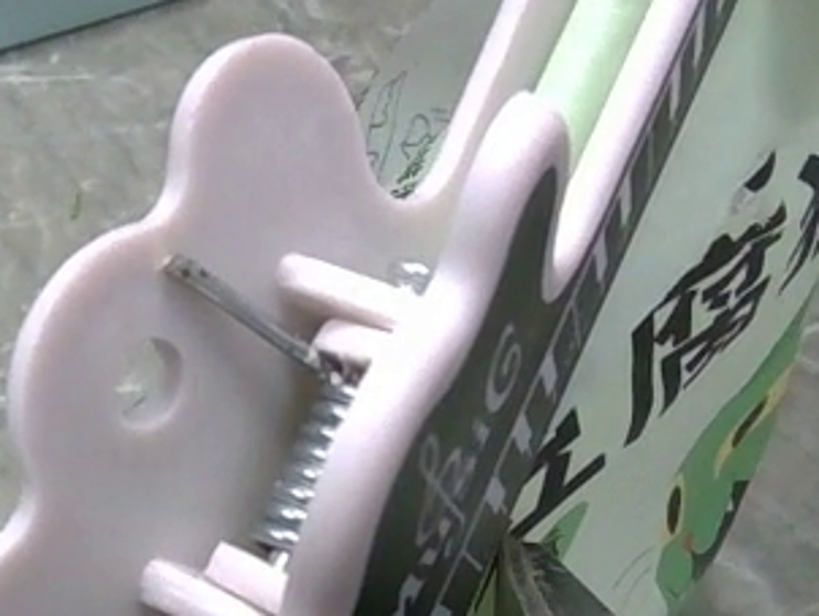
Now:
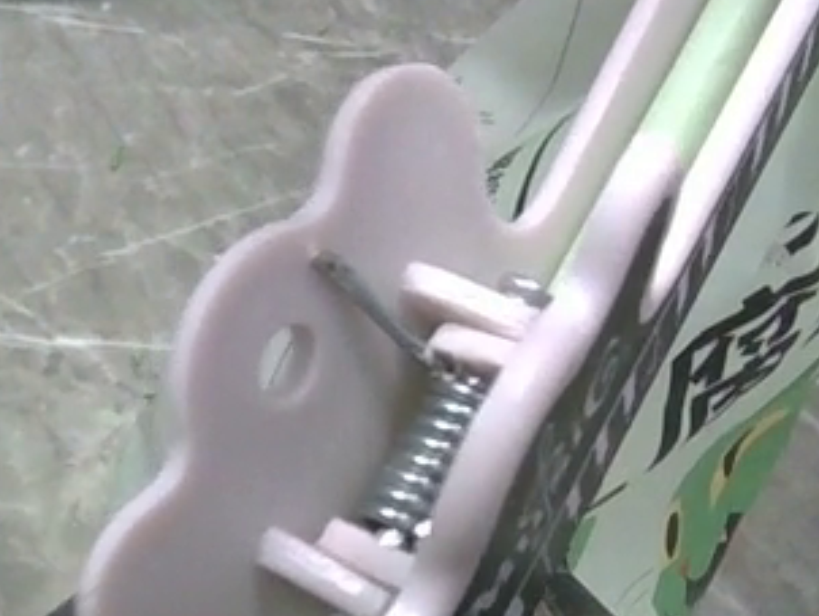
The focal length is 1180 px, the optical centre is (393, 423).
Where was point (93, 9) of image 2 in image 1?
[42, 63]
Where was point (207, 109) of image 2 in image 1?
[161, 144]
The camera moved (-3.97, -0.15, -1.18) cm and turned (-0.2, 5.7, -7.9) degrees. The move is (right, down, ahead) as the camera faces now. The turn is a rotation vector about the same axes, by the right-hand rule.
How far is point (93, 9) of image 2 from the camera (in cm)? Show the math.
In image 1: (42, 63)
Lens distortion: small
Corrected for the turn = (42, 63) rotated by (0.2, -5.7, 7.9) degrees = (-34, -8)
Parallax in x = -34 - 93 = -127 px
Pixels from centre = -34 - 393 = -427 px
Depth = (focal length · move right - pixels from centre · move ahead) / parallax = (1180 · (-3.97) - (-427) · (-1.18)) / (-127) = (-4684.6 - 503.86) / (-127) = -5188.46 / (-127) = 40.9 cm
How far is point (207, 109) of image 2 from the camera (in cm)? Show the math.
In image 1: (161, 144)
Lens distortion: small
Corrected for the turn = (161, 144) rotated by (0.2, -5.7, 7.9) degrees = (79, 95)
Parallax in x = 79 - 207 = -128 px
Pixels from centre = 79 - 393 = -314 px
Depth = (focal length · move right - pixels from centre · move ahead) / parallax = (1180 · (-3.97) - (-314) · (-1.18)) / (-128) = (-4684.6 - 370.52) / (-128) = -5055.12 / (-128) = 39.5 cm
